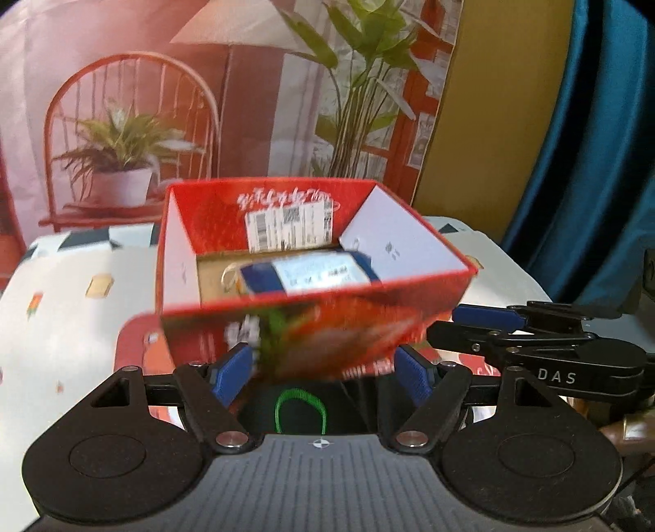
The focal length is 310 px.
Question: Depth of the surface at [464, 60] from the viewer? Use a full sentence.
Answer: The surface at [464, 60] is at a depth of 0.548 m.

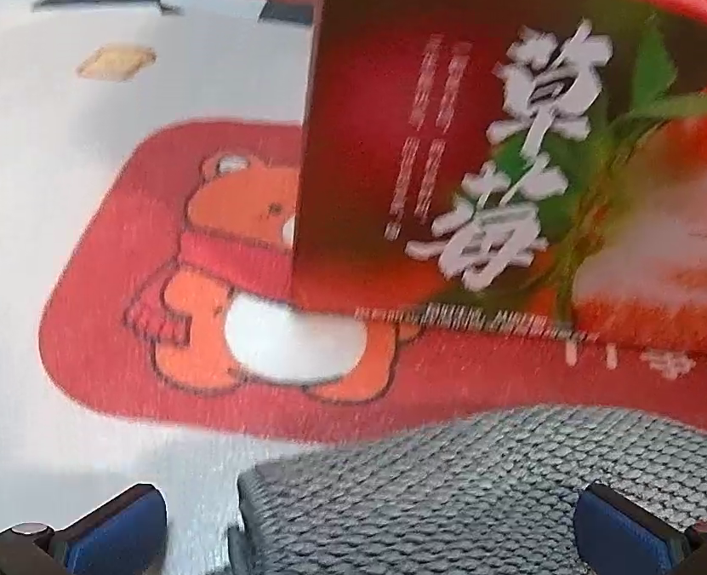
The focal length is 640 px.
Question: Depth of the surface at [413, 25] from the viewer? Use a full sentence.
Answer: The surface at [413, 25] is at a depth of 0.144 m.

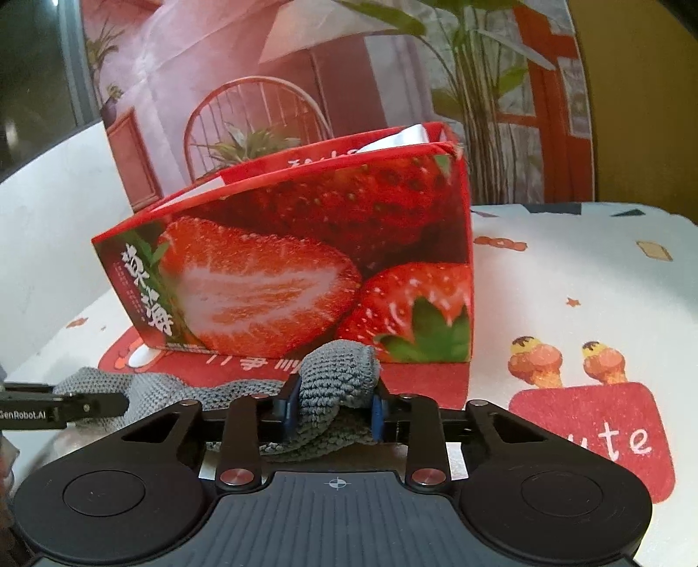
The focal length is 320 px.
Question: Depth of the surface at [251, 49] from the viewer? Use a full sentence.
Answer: The surface at [251, 49] is at a depth of 0.508 m.

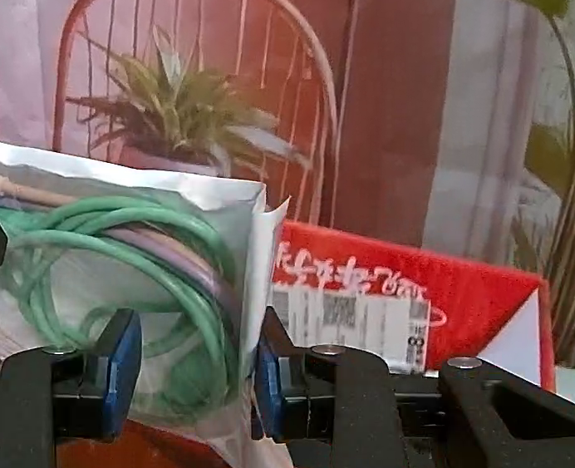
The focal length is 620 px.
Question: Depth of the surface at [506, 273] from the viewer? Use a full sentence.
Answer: The surface at [506, 273] is at a depth of 0.390 m.

